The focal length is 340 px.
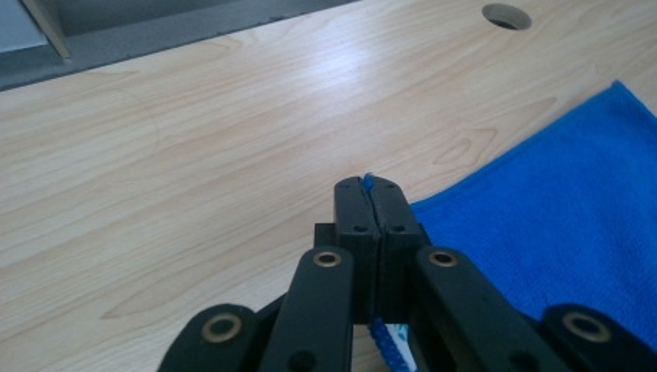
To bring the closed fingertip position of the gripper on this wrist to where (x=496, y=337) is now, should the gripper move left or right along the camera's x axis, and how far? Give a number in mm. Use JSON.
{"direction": "right", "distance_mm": 16}

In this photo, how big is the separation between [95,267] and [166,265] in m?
0.03

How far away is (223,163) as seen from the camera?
0.667 feet

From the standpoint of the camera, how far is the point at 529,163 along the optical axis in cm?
22.0

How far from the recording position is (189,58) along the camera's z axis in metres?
0.26

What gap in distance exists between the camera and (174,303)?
15.6 cm

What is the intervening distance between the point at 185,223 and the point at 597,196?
0.24m

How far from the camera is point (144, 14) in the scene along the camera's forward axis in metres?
1.30

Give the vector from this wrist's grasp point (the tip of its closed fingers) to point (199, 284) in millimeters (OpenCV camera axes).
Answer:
(-72, 40, 48)

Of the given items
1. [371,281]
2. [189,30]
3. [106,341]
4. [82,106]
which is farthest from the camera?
[189,30]

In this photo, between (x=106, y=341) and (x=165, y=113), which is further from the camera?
(x=165, y=113)

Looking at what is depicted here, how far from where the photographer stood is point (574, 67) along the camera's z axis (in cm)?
29.0

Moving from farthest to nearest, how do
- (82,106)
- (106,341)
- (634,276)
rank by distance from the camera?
(82,106)
(634,276)
(106,341)

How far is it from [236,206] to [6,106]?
0.564 ft

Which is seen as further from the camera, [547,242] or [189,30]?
[189,30]

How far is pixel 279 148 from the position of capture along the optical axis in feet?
0.70

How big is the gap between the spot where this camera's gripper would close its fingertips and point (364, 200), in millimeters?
9

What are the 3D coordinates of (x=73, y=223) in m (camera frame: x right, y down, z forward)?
(-0.133, 0.020, 0.174)

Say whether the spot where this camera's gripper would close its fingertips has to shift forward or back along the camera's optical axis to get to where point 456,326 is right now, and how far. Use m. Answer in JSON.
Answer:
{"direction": "back", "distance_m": 0.059}

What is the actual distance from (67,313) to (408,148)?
0.20 meters

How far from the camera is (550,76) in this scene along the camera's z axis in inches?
11.01

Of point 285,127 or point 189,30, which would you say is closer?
point 285,127

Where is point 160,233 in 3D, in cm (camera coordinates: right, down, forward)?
(-8.8, 2.5, 17.5)

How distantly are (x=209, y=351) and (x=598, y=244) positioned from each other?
0.720ft

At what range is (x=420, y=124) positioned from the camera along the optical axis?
235 millimetres

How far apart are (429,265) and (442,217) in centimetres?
13.0

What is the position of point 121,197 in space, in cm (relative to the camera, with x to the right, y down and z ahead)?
(-11.5, 0.6, 18.5)
